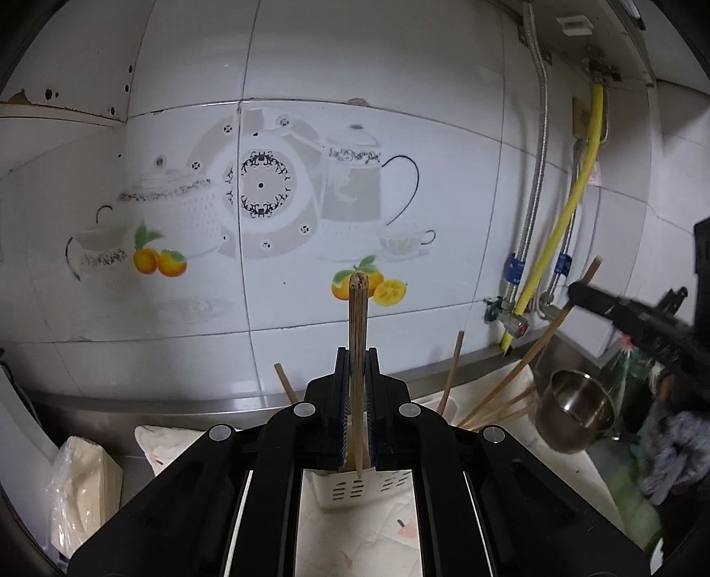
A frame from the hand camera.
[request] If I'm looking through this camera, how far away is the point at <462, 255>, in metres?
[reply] 0.363 m
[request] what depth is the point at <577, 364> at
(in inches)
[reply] 18.1 in
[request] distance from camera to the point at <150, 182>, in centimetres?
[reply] 19.5 cm
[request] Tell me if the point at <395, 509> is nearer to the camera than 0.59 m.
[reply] yes
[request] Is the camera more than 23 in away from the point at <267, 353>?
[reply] no
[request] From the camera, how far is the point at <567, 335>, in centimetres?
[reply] 51.2 cm
